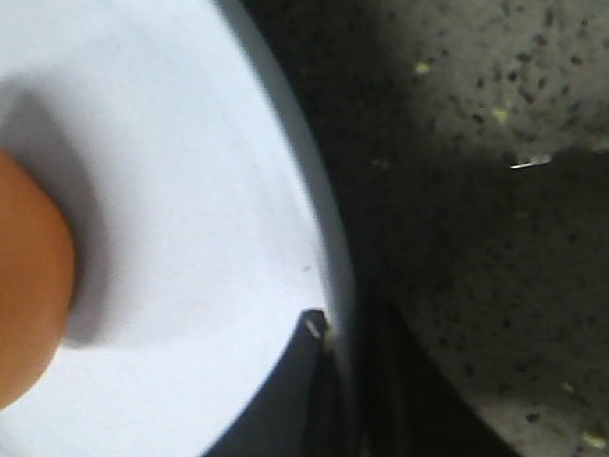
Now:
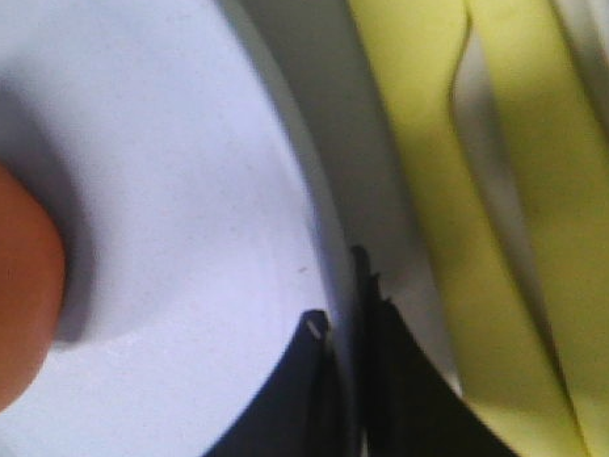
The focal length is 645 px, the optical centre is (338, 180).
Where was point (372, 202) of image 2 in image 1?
out of view
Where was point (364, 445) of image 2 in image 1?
on the gripper
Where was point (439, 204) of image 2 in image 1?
out of view
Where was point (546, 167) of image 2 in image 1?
out of view
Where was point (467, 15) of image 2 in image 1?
out of view
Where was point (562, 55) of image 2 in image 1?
out of view
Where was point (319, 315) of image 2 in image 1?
on the gripper
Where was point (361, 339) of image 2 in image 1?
on the gripper
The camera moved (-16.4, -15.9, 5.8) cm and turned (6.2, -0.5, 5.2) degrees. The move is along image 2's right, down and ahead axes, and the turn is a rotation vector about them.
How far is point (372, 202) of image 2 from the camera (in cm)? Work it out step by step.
Match in image 1: out of view, so can't triangulate
Depth by eye ≈ 13.4 cm
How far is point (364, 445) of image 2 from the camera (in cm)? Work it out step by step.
Match in image 1: it moves with the camera, so can't triangulate
Depth by eye ≈ 11.0 cm
